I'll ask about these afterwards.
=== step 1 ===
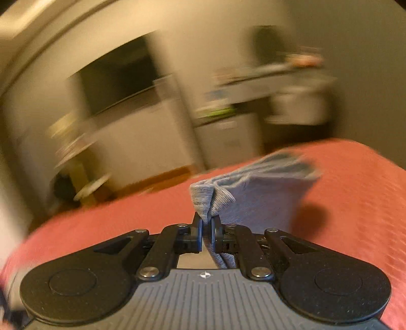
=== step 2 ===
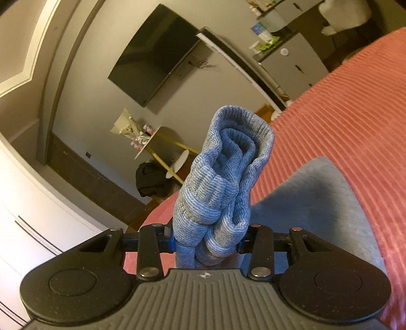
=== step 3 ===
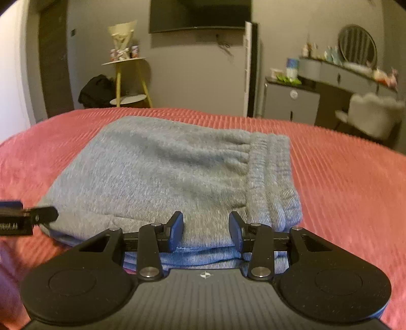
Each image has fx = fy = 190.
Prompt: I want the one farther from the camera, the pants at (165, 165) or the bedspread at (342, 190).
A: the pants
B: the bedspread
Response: B: the bedspread

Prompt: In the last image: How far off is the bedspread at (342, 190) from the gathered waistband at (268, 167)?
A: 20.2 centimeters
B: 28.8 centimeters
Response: A: 20.2 centimeters

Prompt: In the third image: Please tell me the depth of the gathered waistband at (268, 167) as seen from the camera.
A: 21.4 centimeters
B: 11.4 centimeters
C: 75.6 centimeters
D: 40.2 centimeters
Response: A: 21.4 centimeters

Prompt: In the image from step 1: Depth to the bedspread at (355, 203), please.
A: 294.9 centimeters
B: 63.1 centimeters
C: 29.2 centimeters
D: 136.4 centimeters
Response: C: 29.2 centimeters

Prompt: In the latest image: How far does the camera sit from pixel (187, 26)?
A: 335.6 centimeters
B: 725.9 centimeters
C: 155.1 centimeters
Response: C: 155.1 centimeters

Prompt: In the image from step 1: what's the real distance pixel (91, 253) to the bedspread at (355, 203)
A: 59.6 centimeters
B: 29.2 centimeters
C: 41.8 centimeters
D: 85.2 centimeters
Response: C: 41.8 centimeters

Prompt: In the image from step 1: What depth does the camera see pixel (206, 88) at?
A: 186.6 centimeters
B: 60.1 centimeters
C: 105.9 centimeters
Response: A: 186.6 centimeters

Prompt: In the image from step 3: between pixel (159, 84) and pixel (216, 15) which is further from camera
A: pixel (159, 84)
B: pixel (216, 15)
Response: A: pixel (159, 84)

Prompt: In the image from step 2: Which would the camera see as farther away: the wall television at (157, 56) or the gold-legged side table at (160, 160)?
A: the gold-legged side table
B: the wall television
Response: A: the gold-legged side table

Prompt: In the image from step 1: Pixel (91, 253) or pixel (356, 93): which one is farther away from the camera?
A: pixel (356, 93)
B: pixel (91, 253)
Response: A: pixel (356, 93)

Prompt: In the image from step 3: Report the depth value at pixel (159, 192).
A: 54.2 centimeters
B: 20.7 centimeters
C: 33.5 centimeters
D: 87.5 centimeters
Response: B: 20.7 centimeters

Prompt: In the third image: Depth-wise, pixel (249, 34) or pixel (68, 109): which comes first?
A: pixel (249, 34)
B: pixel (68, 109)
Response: A: pixel (249, 34)

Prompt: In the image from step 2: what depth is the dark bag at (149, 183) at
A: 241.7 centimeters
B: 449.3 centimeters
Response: A: 241.7 centimeters

